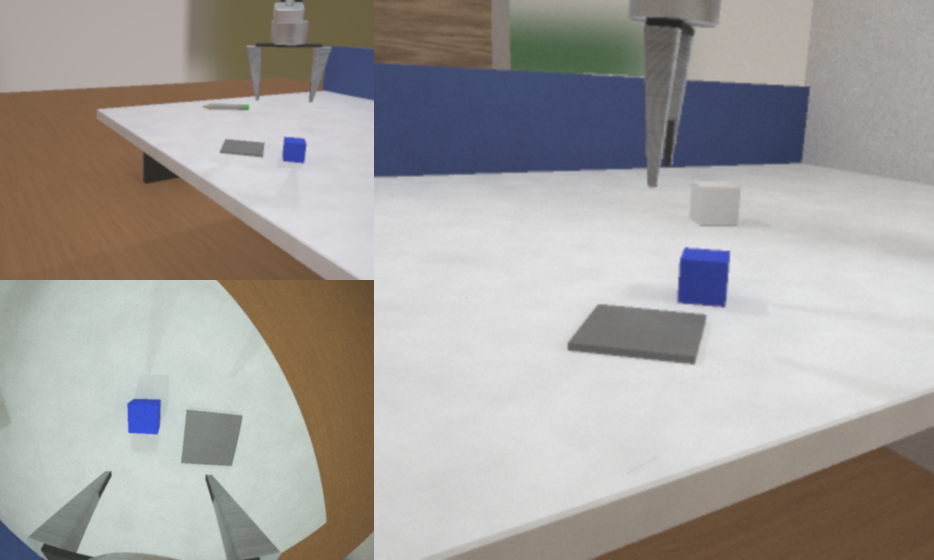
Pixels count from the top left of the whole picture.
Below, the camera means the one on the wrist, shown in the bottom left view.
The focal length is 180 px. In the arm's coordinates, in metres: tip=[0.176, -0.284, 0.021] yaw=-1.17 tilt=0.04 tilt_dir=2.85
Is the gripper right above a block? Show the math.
Block: pixel (144, 416)
Spot straight below the gripper: (164, 437)
Error right in the picture ≈ -0.024 m
Error up in the picture ≈ 0.043 m
Picture right, in the arm's axes = (cos(yaw), sin(yaw)) = (cos(-1.17), sin(-1.17)) = (0.390, -0.921)
Picture up, in the arm's axes = (-sin(yaw), cos(yaw)) = (0.921, 0.390)
Move = error right × picture right + error up × picture up = -0.024 × (0.390, -0.921) + 0.043 × (0.921, 0.390) = (0.030, 0.039) m
New position = tip + move = (0.176, -0.284) + (0.030, 0.039) = (0.206, -0.245) m
Distance to move = √(0.030² + 0.039²) = 0.049 m
Lined up (within 0.02 m)? 0.049 ≥ 0.02, so no
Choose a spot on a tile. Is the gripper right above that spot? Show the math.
Tile: pixel (210, 438)
Spot straight below the gripper: (164, 437)
Error right in the picture ≈ 0.071 m
Error up in the picture ≈ 0.004 m
Picture right, in the arm's axes = (cos(yaw), sin(yaw)) = (cos(-1.17), sin(-1.17)) = (0.390, -0.921)
Picture up, in the arm's axes = (-sin(yaw), cos(yaw)) = (0.921, 0.390)
Move = error right × picture right + error up × picture up = 0.071 × (0.390, -0.921) + 0.004 × (0.921, 0.390) = (0.031, -0.064) m
New position = tip + move = (0.176, -0.284) + (0.031, -0.064) = (0.207, -0.348) m
Distance to move = √(0.031² + (-0.064)²) = 0.071 m
Lined up (within 0.02 m)? 0.071 ≥ 0.02, so no
